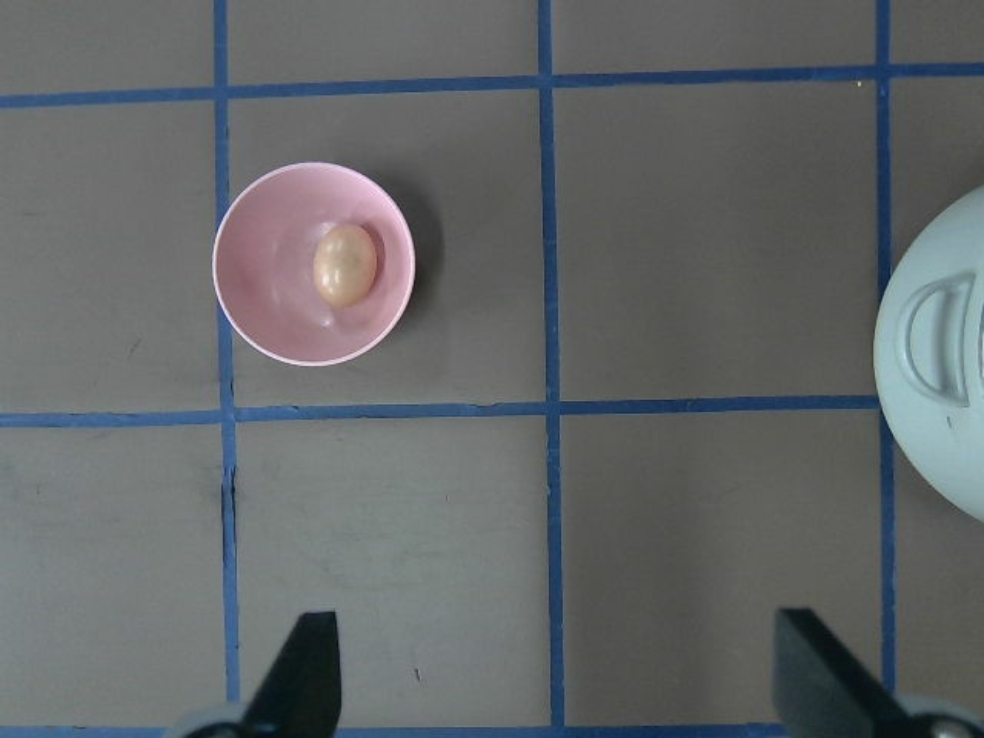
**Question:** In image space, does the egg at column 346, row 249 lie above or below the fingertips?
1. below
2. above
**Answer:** 2.

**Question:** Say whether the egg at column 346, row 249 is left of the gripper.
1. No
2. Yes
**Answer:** 2.

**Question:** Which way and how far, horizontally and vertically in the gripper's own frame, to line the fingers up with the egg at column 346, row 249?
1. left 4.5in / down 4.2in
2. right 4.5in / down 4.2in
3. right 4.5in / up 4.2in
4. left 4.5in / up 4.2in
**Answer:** 4.

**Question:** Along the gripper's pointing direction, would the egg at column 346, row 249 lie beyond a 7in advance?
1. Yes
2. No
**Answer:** 1.

